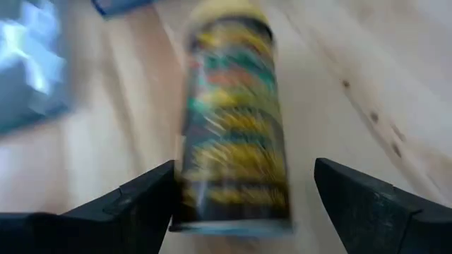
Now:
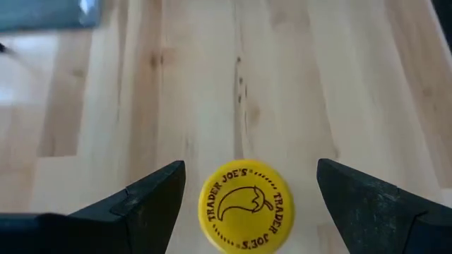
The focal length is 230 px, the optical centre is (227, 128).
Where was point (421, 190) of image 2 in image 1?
out of view
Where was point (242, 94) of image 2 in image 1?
[388, 131]
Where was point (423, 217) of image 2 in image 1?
on the gripper
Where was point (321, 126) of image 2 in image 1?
out of view
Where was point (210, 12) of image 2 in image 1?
hidden
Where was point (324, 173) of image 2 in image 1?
on the gripper
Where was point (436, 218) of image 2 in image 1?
on the gripper
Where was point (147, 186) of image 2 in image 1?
on the gripper
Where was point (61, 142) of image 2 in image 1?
out of view
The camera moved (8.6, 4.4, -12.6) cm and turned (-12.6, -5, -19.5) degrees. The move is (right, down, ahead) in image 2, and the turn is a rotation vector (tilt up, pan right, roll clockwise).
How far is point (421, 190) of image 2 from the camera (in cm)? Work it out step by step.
In image 1: out of view, so can't triangulate
Depth ≈ 21.0 cm
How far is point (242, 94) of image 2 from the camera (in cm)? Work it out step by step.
In image 1: (388, 131)
Lens distortion: small
With the camera's turn undone = (388, 131) rotated by (12.6, 5, 19.5) degrees = (416, 140)
Parallax in x = 416 - 242 = 174 px
Pixels from centre = 416 - 227 = 189 px
Depth = (focal length · move right - pixels from centre · move ahead) / parallax = (230 · 8.6 - 189 · (-12.6)) / 174 = (1978 - (-2381.4)) / 174 = 4359.4 / 174 = 25.1 cm
